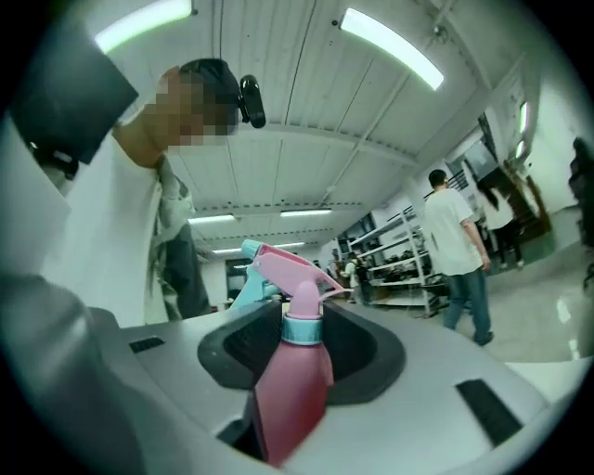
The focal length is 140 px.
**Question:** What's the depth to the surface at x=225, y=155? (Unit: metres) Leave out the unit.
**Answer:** 1.60

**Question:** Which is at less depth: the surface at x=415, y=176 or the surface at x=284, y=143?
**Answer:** surface at x=284, y=143

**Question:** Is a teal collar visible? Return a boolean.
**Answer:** True

